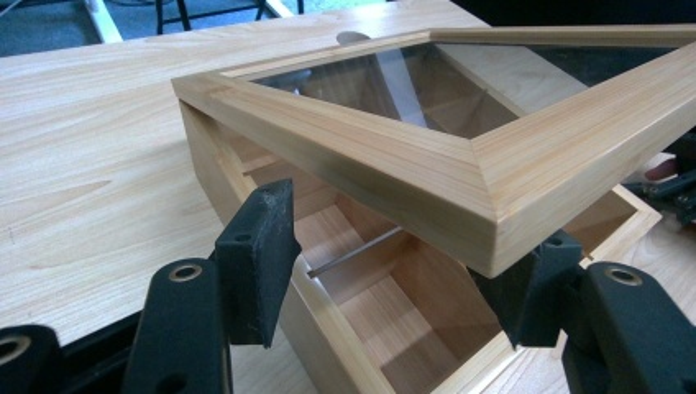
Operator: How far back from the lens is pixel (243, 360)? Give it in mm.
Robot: around 203 millimetres
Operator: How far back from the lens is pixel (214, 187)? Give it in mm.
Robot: around 235 millimetres
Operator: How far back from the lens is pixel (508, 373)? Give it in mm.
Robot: around 220 millimetres
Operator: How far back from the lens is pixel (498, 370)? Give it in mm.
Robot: around 149 millimetres
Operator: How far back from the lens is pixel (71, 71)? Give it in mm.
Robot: around 336 millimetres
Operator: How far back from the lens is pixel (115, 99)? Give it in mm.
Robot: around 322 millimetres
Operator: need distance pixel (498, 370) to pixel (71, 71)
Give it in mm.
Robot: around 423 millimetres
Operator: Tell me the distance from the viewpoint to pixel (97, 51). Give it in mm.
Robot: around 362 millimetres
